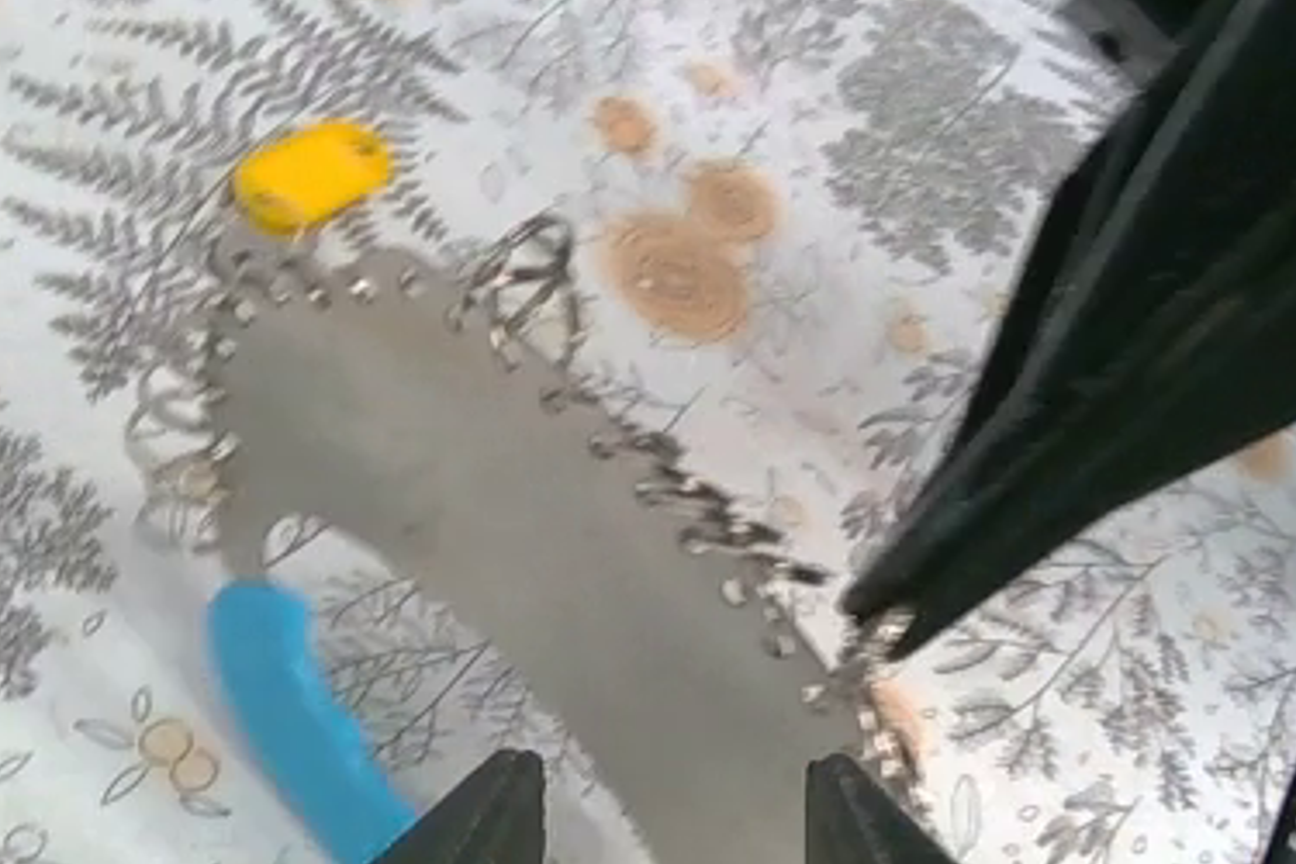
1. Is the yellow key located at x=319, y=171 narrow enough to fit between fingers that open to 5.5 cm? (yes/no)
yes
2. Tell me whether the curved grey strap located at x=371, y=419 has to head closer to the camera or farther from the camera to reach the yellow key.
farther
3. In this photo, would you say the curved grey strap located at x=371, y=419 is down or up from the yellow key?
down
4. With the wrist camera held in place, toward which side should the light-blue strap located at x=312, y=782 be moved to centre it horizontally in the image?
right
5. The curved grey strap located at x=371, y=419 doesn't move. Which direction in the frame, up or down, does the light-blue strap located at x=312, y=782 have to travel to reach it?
up
